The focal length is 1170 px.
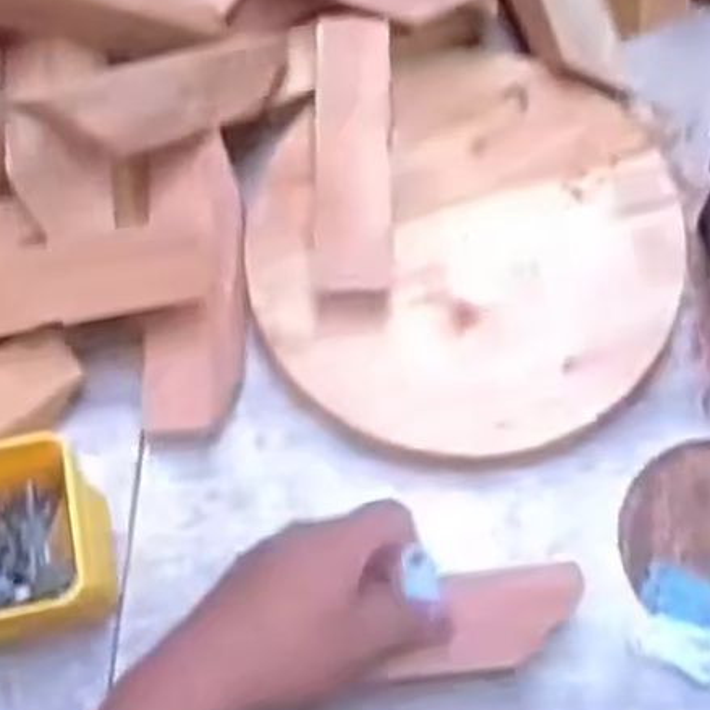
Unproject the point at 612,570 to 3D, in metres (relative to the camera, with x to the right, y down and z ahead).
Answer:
(0.135, 0.113, 0.606)

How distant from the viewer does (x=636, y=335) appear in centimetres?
62.1

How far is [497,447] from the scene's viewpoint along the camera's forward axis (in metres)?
0.621

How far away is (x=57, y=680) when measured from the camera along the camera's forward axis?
612mm

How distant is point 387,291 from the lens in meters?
0.635

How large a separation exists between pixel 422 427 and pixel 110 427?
0.544 feet

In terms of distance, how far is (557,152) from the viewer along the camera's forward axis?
66.2 cm

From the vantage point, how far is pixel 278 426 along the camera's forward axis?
64.7cm

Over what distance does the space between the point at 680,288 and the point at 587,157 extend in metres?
0.093

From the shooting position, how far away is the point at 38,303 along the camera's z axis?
0.629m

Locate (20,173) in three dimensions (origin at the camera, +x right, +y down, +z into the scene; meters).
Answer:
(-0.178, -0.096, 0.635)

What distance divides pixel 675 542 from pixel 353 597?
0.189m

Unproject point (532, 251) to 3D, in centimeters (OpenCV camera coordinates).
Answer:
(9.7, -5.7, 63.6)

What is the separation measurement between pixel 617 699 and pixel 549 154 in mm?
299

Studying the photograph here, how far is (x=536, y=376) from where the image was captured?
2.038 feet

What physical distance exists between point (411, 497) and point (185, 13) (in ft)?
0.964

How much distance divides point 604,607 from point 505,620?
0.074 metres

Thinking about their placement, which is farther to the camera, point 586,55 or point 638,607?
point 586,55

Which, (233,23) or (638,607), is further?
(233,23)

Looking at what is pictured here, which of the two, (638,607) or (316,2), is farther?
(316,2)

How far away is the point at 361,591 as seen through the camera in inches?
21.09
